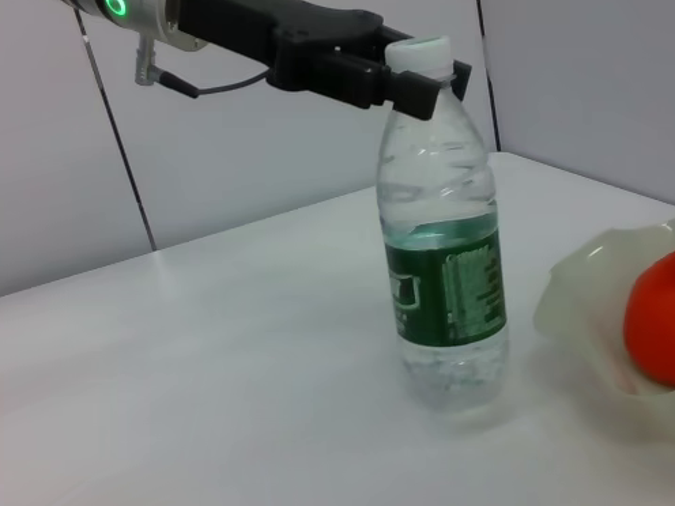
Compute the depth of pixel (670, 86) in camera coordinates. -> 0.637m
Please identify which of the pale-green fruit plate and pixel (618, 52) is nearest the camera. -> the pale-green fruit plate
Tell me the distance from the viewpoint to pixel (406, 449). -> 0.433m
